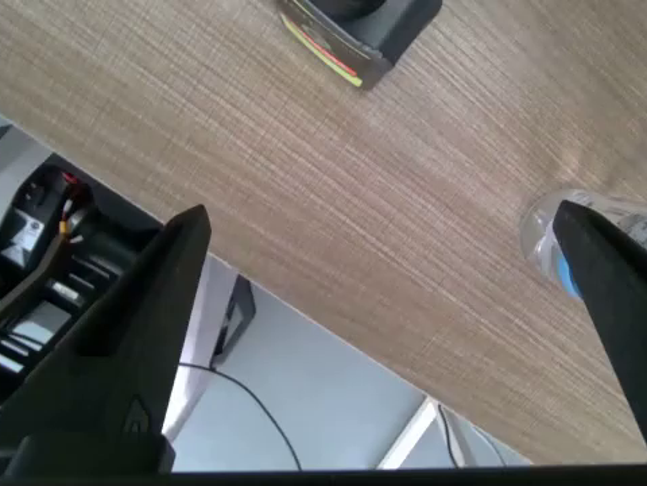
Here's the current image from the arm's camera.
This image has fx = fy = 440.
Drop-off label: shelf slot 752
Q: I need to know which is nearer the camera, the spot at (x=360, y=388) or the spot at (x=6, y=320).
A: spot at (x=6, y=320)
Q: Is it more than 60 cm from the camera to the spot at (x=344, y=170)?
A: no
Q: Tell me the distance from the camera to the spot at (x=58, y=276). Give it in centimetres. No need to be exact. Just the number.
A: 77
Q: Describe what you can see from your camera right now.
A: A brown, wood-grain tabletop runs diagonally across the view, with a clear plastic bottle on the right and a black object with coloured stripes at the top. Below the table edge there is a pale grey floor with some thin dark cables, and a cluster of black equipment sits at the left. Two dark gripper fingers reach in from the sides.
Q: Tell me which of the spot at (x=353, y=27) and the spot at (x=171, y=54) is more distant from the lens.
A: spot at (x=171, y=54)
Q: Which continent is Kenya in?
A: Kenya is in Africa.
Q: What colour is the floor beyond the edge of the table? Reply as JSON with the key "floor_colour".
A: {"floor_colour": "grey"}
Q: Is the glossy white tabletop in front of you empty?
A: The tabletop is brown with a wood-grain look rather than glossy white, and it isn't empty.
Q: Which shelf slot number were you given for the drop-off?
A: The drop-off is shelf slot 752.
